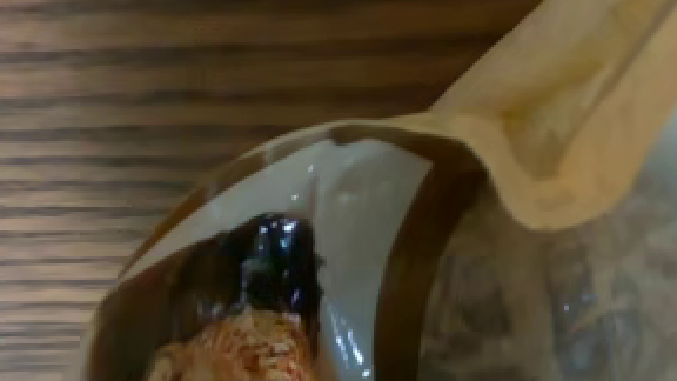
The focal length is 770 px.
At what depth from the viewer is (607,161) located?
0.07 metres

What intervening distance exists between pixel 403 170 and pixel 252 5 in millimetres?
27

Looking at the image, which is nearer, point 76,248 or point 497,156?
point 497,156

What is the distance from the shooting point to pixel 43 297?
0.12 meters

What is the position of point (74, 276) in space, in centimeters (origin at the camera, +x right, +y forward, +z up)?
(-3.7, 11.4, -1.2)

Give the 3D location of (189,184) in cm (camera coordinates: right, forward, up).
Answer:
(-1.9, 10.3, 0.1)

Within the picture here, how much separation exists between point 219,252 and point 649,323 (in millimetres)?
45

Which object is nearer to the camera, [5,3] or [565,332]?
[565,332]

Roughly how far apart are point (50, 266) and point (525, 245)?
0.07 m

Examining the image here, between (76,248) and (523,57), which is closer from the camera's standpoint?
(523,57)

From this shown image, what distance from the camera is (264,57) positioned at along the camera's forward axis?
9.2cm

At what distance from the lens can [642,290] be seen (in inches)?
2.86

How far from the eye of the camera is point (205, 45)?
0.306 ft

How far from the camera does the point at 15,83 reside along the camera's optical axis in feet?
0.33

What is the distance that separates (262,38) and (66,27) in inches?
0.91

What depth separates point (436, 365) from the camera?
0.255ft

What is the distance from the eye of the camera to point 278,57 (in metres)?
0.09

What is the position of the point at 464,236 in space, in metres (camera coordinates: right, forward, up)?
(0.013, 0.076, -0.005)

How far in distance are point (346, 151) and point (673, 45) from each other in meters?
0.03

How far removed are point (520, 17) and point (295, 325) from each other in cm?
4.1

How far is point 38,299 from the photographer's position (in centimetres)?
11.8
